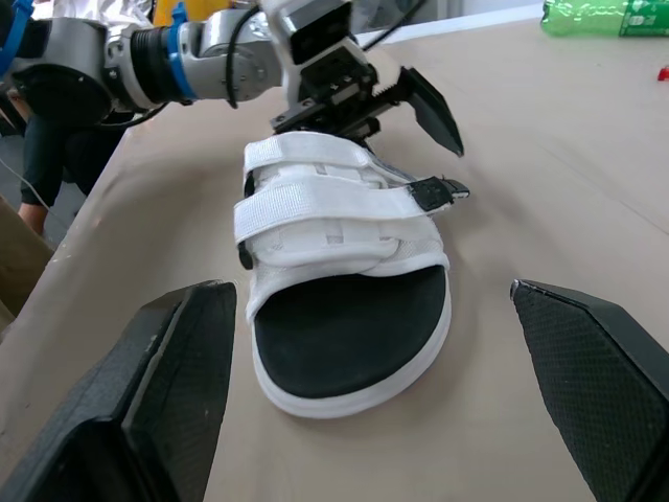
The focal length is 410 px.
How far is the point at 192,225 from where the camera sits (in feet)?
1.054

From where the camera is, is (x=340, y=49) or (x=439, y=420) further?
(x=340, y=49)

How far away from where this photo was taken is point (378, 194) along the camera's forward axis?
198 mm

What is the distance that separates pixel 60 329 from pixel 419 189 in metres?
0.234

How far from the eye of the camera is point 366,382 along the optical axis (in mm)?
169

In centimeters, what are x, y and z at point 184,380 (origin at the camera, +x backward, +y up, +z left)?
(-6.6, -2.1, 2.5)

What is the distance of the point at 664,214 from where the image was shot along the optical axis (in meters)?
0.264

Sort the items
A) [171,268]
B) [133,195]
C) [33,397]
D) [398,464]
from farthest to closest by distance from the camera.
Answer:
[133,195]
[171,268]
[33,397]
[398,464]

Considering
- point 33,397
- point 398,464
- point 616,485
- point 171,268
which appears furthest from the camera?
point 171,268

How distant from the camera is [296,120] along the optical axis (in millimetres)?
258

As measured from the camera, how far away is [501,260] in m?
0.245

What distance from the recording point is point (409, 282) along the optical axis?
0.205m

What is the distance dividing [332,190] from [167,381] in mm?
135

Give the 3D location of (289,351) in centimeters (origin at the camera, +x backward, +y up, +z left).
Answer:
(-18.7, -4.6, 2.1)

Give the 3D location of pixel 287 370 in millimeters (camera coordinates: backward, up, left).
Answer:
(-179, -52, 21)

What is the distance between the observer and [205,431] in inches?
2.86

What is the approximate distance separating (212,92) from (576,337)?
0.343 m

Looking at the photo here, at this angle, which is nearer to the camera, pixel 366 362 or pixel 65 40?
pixel 366 362

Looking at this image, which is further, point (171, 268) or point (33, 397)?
point (171, 268)

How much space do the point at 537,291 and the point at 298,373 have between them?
115mm

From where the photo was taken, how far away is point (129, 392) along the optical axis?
0.056 meters

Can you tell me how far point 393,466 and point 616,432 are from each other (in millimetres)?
109

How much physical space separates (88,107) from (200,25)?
0.388ft
